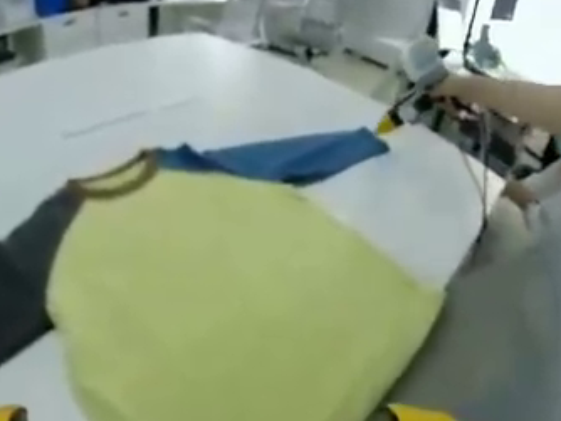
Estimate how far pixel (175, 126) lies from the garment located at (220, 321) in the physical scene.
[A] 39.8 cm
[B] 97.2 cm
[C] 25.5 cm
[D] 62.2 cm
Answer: A
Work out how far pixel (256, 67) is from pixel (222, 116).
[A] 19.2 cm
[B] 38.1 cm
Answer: B
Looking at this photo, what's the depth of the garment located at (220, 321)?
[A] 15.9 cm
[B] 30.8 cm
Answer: B
